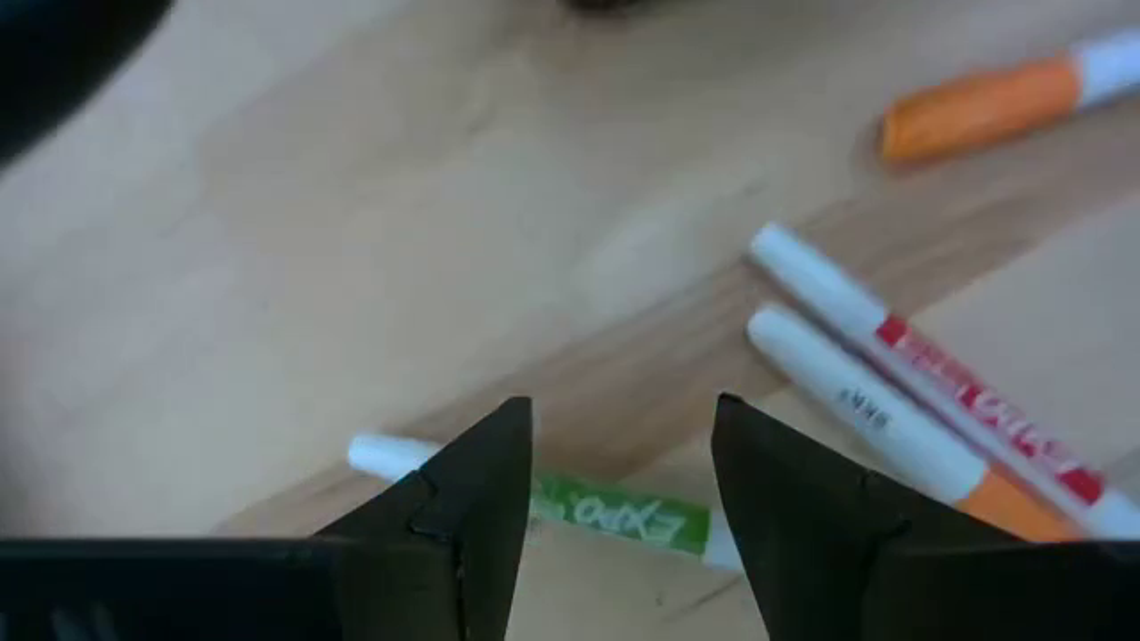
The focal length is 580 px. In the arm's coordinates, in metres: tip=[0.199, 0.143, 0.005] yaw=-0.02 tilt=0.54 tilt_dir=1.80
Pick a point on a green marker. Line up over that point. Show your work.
Green marker: at (613, 513)
Going straight down, the gripper lands at: (631, 426)
Gap right in the image ~ -0.004 m
Gap up in the image ~ -0.017 m
Image right, in the arm's axes = (cos(yaw), sin(yaw)) = (cos(-0.02), sin(-0.02)) = (1.000, -0.020)
Image up, in the arm's axes = (-sin(yaw), cos(yaw)) = (0.020, 1.000)
Move = gap right * image right + gap up * image up = -0.004 * (1.000, -0.020) + (-0.017) * (0.020, 1.000) = (-0.004, -0.017) m
Target = tip + move = (0.199, 0.143) + (-0.004, -0.017) = (0.195, 0.126) m
Length of the move = sqrt((-0.004)**2 + (-0.017)**2) = 0.017 m
Already lined up (within 0.02 m)? 0.017 < 0.02, so yes
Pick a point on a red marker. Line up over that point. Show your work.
Red marker: at (971, 385)
Going straight down, the gripper lands at: (631, 426)
Gap right in the image ~ 0.067 m
Gap up in the image ~ 0.008 m
Image right, in the arm's axes = (cos(yaw), sin(yaw)) = (cos(-0.02), sin(-0.02)) = (1.000, -0.020)
Image up, in the arm's axes = (-sin(yaw), cos(yaw)) = (0.020, 1.000)
Move = gap right * image right + gap up * image up = 0.067 * (1.000, -0.020) + 0.008 * (0.020, 1.000) = (0.067, 0.007) m
Target = tip + move = (0.199, 0.143) + (0.067, 0.007) = (0.266, 0.150) m
Length of the move = sqrt(0.067**2 + 0.007**2) = 0.067 m
Already lined up (within 0.02 m)? 0.067 >= 0.02, so no
